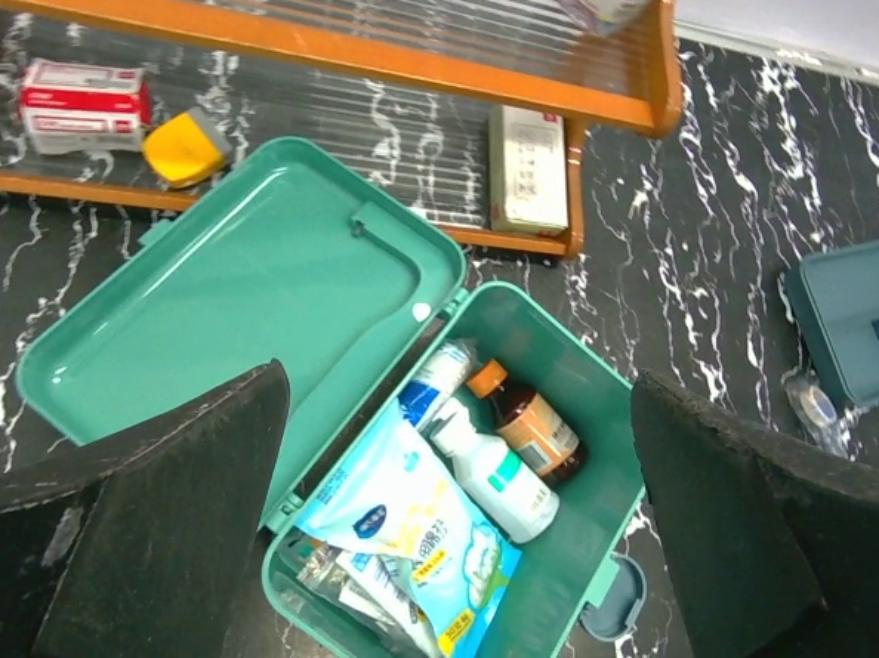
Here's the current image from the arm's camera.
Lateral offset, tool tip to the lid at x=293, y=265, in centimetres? 10.5 left
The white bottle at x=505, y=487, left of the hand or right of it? right
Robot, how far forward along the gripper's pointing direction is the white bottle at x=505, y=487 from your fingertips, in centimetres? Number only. 8.0
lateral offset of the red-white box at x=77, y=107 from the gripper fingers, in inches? 10.2 left
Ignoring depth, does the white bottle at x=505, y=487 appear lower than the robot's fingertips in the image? yes
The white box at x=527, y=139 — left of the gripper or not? no
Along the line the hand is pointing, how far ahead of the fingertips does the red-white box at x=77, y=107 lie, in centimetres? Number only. 26.7
